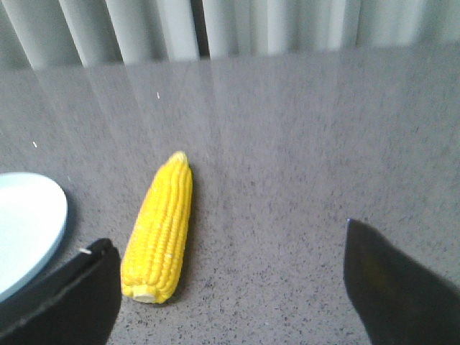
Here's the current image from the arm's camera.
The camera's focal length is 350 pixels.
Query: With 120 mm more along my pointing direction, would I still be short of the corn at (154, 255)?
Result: Yes.
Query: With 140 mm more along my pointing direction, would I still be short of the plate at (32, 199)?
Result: Yes.
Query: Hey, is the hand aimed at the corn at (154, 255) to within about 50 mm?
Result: No.
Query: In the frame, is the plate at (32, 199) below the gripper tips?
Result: No.
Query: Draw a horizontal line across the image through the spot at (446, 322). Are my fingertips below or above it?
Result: Above.
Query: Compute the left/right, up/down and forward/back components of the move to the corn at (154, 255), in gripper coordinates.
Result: Left by 65 mm / down by 104 mm / forward by 152 mm.
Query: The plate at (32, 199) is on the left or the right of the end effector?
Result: left
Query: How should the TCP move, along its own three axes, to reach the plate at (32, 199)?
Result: Left by 234 mm / down by 115 mm / forward by 279 mm.
